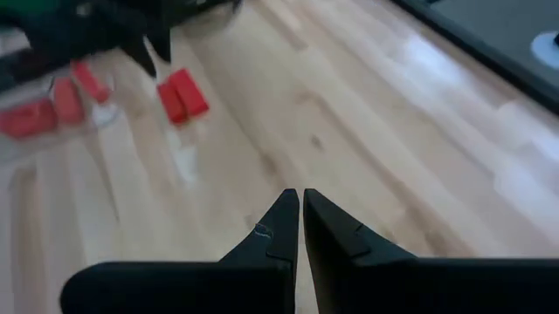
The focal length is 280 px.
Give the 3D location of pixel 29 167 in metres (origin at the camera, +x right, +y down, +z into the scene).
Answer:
(-0.349, 0.018, 0.392)

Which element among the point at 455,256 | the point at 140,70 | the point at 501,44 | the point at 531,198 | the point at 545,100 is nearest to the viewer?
the point at 455,256

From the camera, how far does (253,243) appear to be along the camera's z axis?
0.213 ft

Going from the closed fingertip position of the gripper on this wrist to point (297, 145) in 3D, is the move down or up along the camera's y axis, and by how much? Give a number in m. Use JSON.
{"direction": "up", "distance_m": 0.032}

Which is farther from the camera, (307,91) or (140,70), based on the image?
(140,70)

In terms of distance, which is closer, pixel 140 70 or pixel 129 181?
pixel 129 181

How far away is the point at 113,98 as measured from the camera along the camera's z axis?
44.7 centimetres

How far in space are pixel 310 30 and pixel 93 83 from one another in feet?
1.187

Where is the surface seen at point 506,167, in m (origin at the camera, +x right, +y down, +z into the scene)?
(0.268, 0.014, 0.331)

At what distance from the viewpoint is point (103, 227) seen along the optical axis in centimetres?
33.7

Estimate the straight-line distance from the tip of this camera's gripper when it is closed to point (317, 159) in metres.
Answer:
0.253

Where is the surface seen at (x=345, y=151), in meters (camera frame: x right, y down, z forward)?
(0.085, -0.005, 0.361)

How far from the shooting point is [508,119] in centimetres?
36.4

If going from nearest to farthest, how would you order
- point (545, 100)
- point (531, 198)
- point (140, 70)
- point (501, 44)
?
point (531, 198) → point (545, 100) → point (140, 70) → point (501, 44)

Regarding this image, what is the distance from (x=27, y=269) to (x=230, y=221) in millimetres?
235

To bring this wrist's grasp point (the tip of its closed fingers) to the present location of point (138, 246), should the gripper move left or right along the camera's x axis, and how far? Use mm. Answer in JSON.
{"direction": "left", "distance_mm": 171}

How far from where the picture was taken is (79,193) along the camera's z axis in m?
0.363

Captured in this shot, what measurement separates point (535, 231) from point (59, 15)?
501 millimetres

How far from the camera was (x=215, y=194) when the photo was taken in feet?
1.137

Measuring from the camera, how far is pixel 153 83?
457mm

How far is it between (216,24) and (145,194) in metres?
0.339

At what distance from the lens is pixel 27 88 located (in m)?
0.470

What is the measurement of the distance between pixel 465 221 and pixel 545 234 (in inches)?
2.94

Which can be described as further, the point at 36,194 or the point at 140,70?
the point at 140,70

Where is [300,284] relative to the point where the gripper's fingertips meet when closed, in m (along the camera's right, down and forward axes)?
(0.012, 0.113, 0.178)

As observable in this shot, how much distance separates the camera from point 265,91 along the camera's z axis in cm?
42.6

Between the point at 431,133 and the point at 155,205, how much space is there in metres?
0.361
